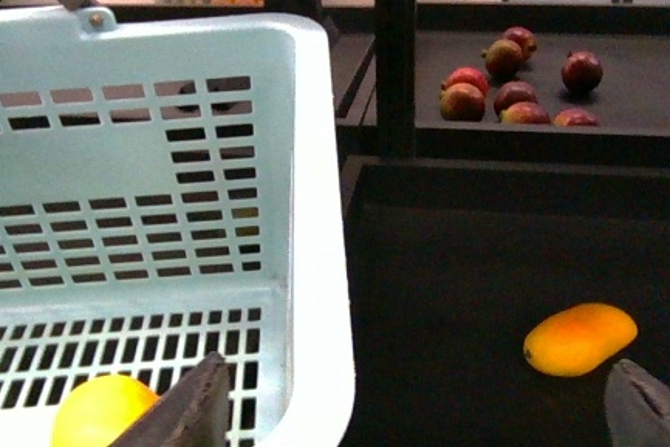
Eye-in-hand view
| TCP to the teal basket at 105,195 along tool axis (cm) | 27.0 |
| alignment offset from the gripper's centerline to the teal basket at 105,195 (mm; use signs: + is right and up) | -171, -98 |
